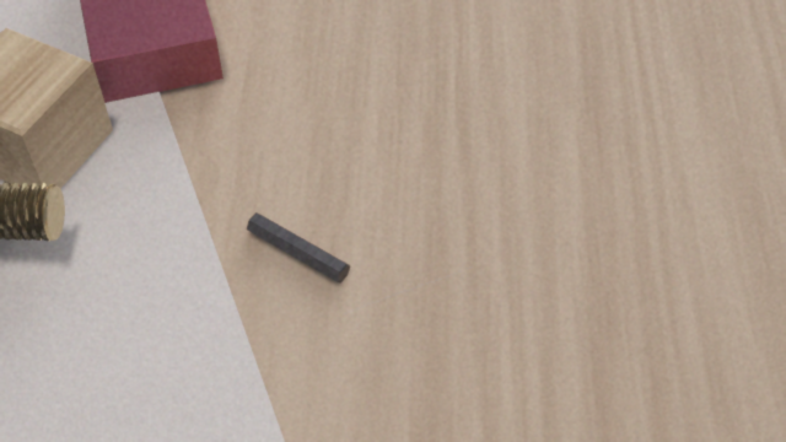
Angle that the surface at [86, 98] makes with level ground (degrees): 90
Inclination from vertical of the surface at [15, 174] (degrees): 0
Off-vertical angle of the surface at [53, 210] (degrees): 1
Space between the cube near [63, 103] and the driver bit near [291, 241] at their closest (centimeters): 6
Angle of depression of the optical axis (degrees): 54
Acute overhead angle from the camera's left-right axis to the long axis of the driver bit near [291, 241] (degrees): 34
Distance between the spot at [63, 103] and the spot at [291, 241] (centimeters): 8
